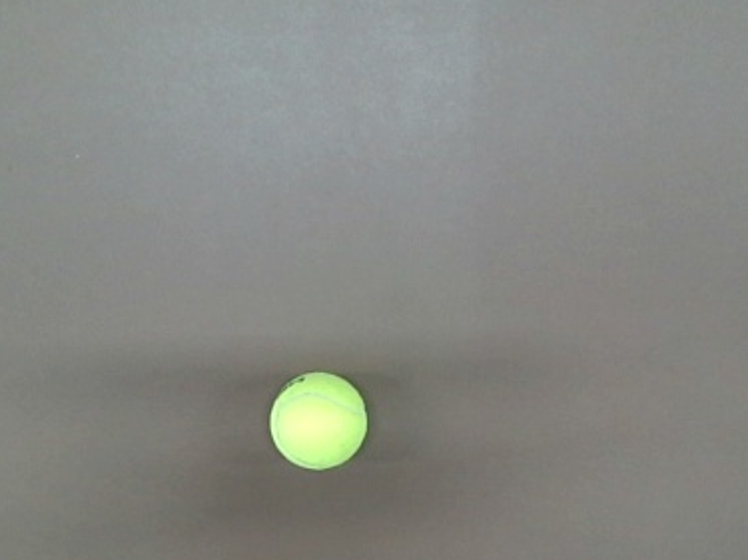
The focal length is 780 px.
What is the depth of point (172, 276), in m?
0.53
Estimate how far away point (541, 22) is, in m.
0.51
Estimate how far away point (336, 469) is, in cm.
56.9
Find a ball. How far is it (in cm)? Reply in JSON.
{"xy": [316, 411], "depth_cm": 50.5}
